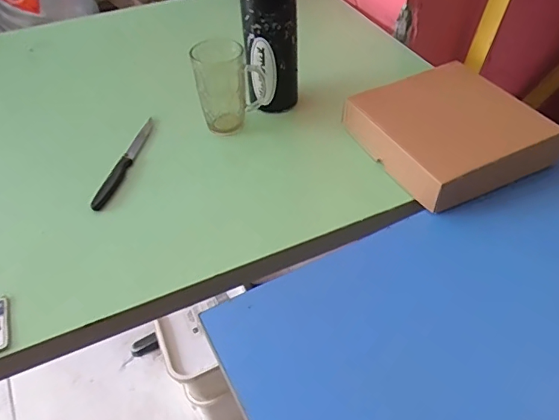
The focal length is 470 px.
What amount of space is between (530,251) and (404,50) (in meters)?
0.505

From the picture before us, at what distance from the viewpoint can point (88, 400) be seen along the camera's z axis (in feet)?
3.705

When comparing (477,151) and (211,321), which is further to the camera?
(477,151)

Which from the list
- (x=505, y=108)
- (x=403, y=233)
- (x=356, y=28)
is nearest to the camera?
(x=403, y=233)

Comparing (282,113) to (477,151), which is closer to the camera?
(477,151)

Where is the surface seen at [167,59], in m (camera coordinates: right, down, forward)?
(-0.271, -0.364, 1.154)

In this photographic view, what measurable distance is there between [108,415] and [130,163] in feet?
2.360

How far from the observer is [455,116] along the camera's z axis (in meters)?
0.692

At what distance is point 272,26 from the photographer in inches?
26.06

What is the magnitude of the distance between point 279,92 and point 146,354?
0.848 meters

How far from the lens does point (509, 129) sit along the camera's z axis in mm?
676

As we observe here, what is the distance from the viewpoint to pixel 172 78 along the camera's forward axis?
119.2 centimetres

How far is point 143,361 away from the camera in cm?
125.2

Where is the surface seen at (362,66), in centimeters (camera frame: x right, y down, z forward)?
(17.2, -29.7, 97.0)

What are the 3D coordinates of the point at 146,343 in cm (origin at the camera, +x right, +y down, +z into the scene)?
(-35.0, 35.2, 126.1)

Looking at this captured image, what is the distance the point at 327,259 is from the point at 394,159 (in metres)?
0.204

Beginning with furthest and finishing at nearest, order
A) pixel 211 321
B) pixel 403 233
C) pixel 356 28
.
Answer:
1. pixel 356 28
2. pixel 403 233
3. pixel 211 321

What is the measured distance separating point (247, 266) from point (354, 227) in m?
0.144

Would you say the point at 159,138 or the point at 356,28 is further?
the point at 356,28

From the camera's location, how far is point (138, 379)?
122.0cm

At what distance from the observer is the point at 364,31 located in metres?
0.951

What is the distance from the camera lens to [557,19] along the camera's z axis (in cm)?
118.2

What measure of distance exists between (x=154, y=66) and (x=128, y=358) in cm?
74.4
